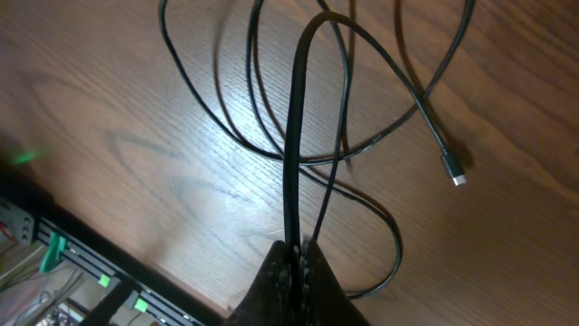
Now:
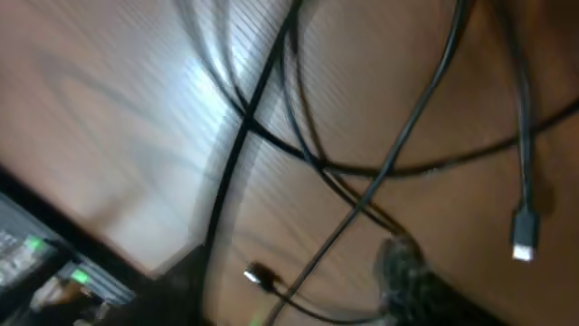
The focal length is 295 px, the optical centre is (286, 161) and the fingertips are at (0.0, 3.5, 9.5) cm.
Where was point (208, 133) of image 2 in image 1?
[219, 159]
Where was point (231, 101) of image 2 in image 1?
[228, 132]
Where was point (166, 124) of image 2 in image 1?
[190, 159]
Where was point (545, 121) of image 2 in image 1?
[427, 89]
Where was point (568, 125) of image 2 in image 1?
[441, 85]
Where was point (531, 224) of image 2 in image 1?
[453, 162]
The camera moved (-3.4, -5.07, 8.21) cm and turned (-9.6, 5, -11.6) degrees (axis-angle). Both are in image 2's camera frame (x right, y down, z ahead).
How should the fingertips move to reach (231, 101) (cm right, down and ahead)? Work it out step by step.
Same point in image 1: (228, 132)
Lens distortion: small
Corrected for the turn = (228, 132) rotated by (9.6, -5, 11.6) degrees = (211, 65)
Disparity in y = 65 - 101 = -36 px
Pixels from centre = 65 - 161 = -96 px
Depth = (focal length * move down - pixels from centre * move ahead) / disparity = (295 * (-5.07) - (-96) * 8.21) / (-36) = (-1495.65 - (-788.16)) / (-36) = -707.49 / (-36) = 19.7 cm
Right of the camera = (x - centre x) * depth / focal length = (231 - 286) * 19.7 / 295 = -3.7 cm
Down from the camera = (y - centre y) * depth / focal length = (101 - 161) * 19.7 / 295 = -4.0 cm
Offset = (right, down, depth) - fingertips = (-3.7, -4.0, 19.7) - (0.0, 3.5, 9.5) = (-3.7, -7.5, 10.2) cm
Between the fingers? no
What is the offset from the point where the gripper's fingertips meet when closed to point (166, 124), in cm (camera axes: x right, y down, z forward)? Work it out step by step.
Same point in image 1: (190, 159)
Lens distortion: small
Corrected for the turn = (190, 159) rotated by (9.6, -5, 11.6) degrees = (166, 85)
Disparity in y = 85 - 124 = -39 px
Pixels from centre = 85 - 161 = -76 px
Depth = (focal length * move down - pixels from centre * move ahead) / disparity = (295 * (-5.07) - (-76) * 8.21) / (-39) = (-1495.65 - (-623.96)) / (-39) = -871.69 / (-39) = 22.4 cm
Right of the camera ~ -9.3 cm
Down from the camera ~ -2.9 cm
Offset = (right, down, depth) - fingertips = (-9.3, -2.9, 22.4) - (0.0, 3.5, 9.5) = (-9.3, -6.4, 12.9) cm
Between the fingers? no
